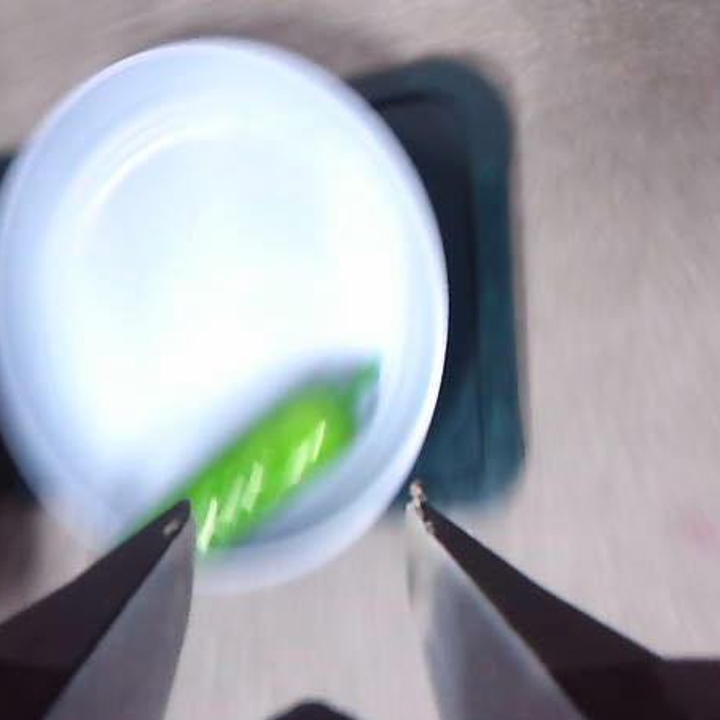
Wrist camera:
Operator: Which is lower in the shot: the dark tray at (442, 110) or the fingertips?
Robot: the fingertips
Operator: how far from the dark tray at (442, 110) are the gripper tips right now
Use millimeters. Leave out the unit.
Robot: 165
